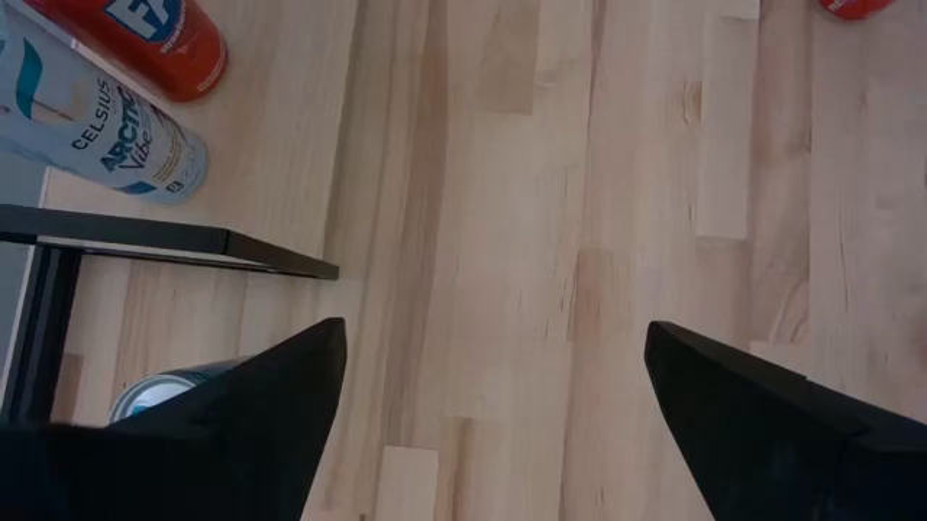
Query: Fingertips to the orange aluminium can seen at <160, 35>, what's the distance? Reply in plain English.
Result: The distance from the fingertips to the orange aluminium can seen at <160, 35> is 28.6 cm.
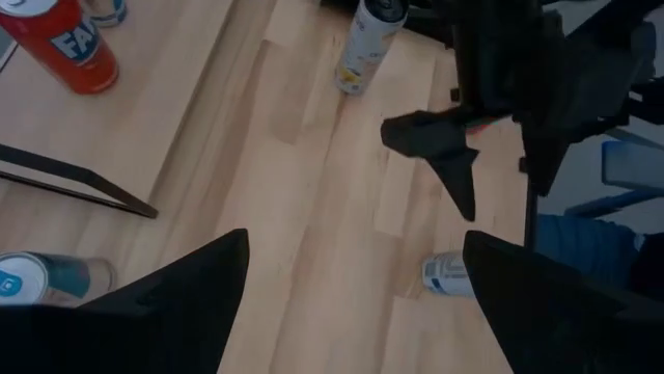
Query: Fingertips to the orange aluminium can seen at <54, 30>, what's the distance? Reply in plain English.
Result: The distance from the fingertips to the orange aluminium can seen at <54, 30> is 35.4 cm.
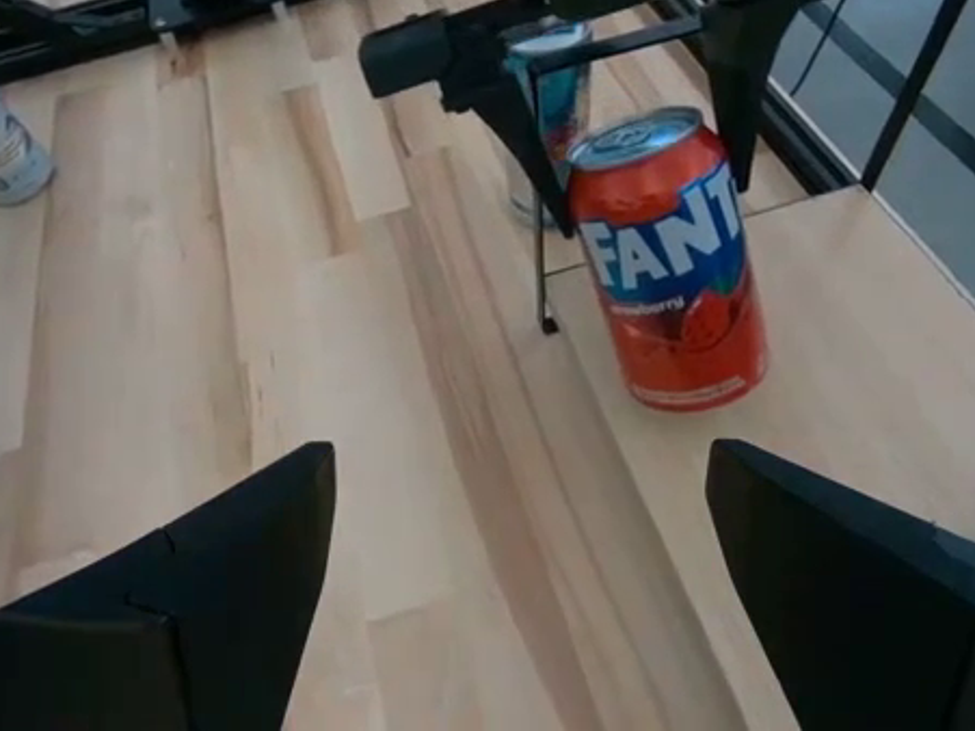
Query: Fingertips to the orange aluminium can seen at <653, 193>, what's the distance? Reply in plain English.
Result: The distance from the fingertips to the orange aluminium can seen at <653, 193> is 17.7 cm.
